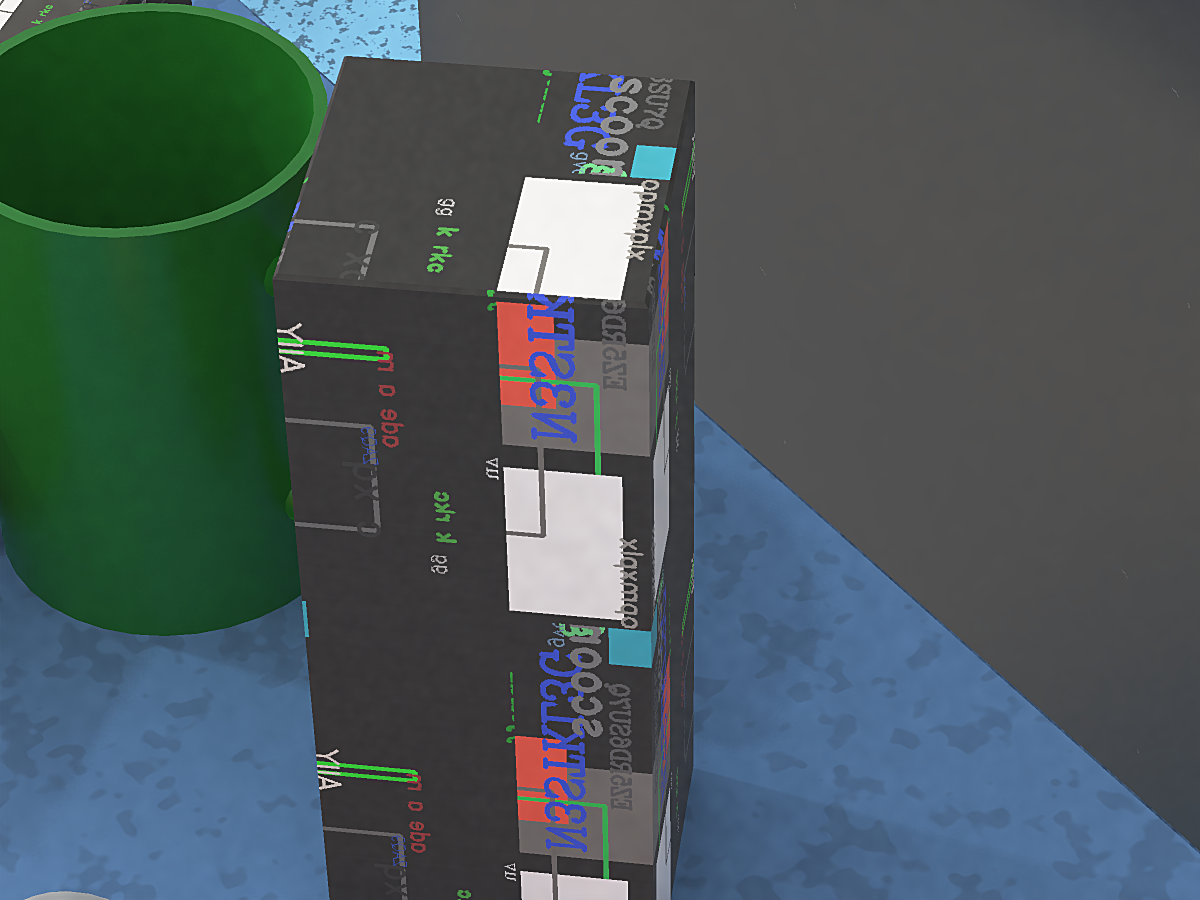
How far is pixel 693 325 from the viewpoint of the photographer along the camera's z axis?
74.7 cm

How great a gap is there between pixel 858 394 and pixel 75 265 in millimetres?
336

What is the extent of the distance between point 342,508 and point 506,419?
0.040 m

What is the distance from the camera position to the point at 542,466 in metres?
0.690

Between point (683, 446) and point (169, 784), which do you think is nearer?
point (683, 446)

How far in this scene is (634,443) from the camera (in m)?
0.683

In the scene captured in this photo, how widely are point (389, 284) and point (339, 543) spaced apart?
64 millimetres

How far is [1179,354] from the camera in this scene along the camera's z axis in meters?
0.938

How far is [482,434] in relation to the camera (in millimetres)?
686

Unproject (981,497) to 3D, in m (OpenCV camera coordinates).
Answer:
(0.104, 0.013, 1.044)

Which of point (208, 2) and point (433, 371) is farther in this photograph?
point (208, 2)

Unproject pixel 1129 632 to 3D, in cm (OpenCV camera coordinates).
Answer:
(13.9, 4.8, 100.9)

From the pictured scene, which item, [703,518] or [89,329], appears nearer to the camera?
[89,329]

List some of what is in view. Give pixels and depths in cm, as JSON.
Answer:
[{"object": "box", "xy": [496, 478], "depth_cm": 69.3}]

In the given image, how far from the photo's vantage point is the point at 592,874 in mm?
761

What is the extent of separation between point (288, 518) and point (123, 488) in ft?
0.134

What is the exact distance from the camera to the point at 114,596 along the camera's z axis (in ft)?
2.819

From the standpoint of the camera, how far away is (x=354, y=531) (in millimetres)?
707
